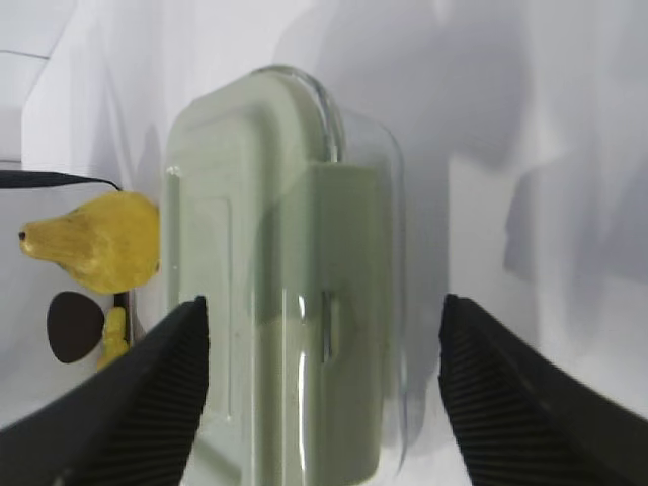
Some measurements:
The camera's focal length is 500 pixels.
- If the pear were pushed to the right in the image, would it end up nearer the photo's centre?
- Yes.
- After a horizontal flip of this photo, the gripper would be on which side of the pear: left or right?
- Left.
